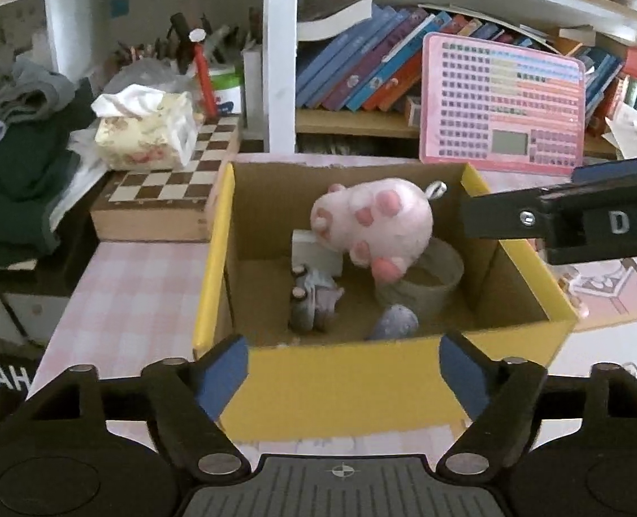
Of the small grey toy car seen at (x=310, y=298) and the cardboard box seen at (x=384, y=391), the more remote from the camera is the small grey toy car.
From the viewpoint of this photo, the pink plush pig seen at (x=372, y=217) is 34 cm away.
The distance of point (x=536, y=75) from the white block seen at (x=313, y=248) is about 52 cm.
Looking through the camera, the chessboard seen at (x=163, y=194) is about 46 cm away.
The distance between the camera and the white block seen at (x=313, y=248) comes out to 40 cm.
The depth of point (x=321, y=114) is 69 cm.
